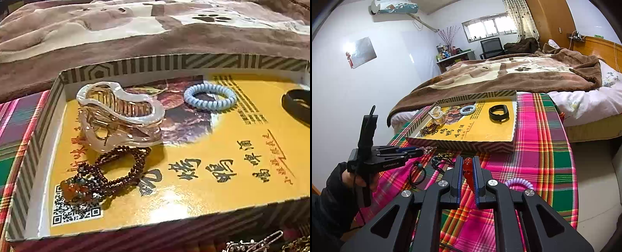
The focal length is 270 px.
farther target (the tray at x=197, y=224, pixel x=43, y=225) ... pixel x=43, y=225
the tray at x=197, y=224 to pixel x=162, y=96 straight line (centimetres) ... 18.5
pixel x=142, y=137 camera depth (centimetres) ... 20.5
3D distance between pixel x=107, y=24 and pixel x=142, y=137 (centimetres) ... 68.1
